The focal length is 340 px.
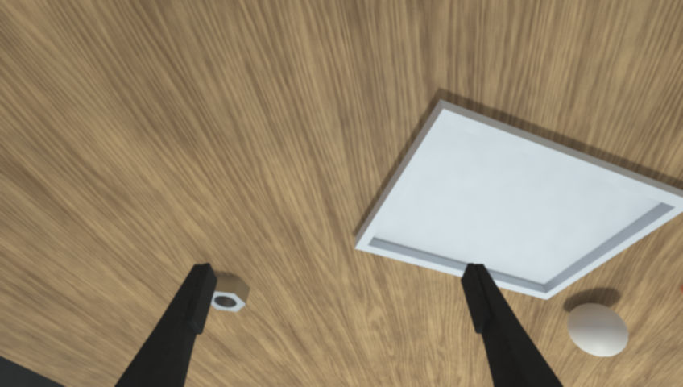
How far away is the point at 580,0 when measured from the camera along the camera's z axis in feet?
0.484

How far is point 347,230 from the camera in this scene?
0.847 ft

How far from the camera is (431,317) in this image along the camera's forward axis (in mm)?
341

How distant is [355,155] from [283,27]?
82 millimetres

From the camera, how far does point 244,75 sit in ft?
0.586

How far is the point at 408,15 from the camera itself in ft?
0.509

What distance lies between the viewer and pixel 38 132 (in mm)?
211

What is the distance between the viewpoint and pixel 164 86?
0.185 m

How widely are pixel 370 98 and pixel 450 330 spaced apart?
0.280m

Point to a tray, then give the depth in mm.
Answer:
[510, 205], 228 mm

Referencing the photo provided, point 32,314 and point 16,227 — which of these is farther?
point 32,314

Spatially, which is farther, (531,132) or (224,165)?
(224,165)

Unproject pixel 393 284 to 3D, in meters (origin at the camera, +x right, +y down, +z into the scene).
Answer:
(0.046, 0.081, 0.305)

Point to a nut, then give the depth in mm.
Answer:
(232,290), 299 mm

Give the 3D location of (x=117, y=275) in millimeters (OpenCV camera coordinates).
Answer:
(-209, 76, 319)

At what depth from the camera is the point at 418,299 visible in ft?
1.050

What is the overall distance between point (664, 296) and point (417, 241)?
23.0 centimetres

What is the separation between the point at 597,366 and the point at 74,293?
0.579 metres

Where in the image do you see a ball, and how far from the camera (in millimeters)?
[598,330], 280 millimeters

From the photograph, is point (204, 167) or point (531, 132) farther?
point (204, 167)
